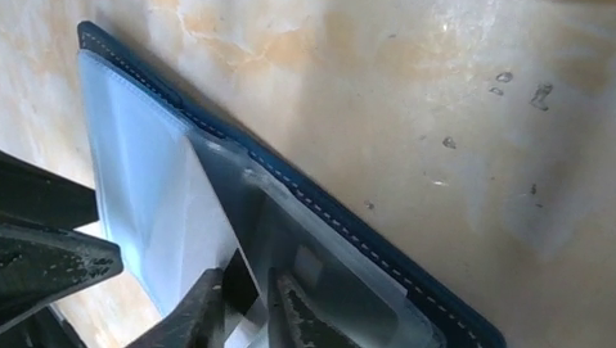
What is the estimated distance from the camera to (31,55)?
0.801 feet

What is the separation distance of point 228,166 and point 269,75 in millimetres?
27

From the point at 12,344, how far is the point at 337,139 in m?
0.36

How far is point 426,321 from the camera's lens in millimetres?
117

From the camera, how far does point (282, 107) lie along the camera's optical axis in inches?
5.27

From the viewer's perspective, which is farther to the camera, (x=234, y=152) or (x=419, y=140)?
(x=234, y=152)

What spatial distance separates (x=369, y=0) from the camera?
0.352 feet

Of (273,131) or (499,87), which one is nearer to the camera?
(499,87)

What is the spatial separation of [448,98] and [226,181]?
0.220ft

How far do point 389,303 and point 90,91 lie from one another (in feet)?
0.40

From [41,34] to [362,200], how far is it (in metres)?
0.17

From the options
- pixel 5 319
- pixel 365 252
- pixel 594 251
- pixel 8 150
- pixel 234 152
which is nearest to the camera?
pixel 594 251

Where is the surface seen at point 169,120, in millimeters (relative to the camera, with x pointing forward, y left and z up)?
(156, 39, 15)

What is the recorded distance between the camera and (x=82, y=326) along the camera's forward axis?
1.106 ft

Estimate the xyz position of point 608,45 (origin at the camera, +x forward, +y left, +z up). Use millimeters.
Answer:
(81, -42, 18)

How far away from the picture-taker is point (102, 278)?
0.19 meters

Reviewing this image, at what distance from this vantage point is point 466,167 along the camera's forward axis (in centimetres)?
10.4

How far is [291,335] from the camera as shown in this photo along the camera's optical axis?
0.10 meters

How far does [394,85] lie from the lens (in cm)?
10.9

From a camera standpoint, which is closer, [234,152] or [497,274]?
[497,274]

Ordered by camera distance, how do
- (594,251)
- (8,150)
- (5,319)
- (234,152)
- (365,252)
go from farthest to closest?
(8,150), (5,319), (234,152), (365,252), (594,251)

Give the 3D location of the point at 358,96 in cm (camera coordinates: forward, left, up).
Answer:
(11.7, -1.0, 1.6)

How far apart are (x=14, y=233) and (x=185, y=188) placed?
58mm
